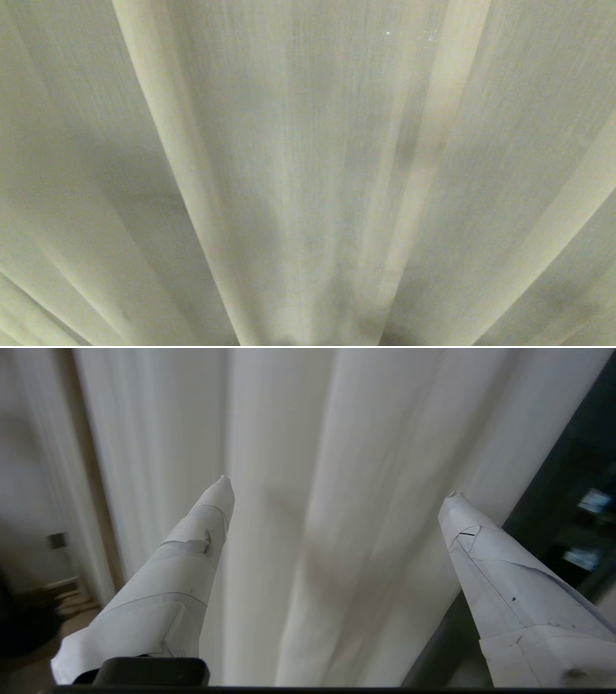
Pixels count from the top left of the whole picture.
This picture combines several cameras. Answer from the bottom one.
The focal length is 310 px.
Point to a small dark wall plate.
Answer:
[57, 540]

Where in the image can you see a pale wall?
(28, 492)

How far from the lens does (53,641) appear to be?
1.377 m
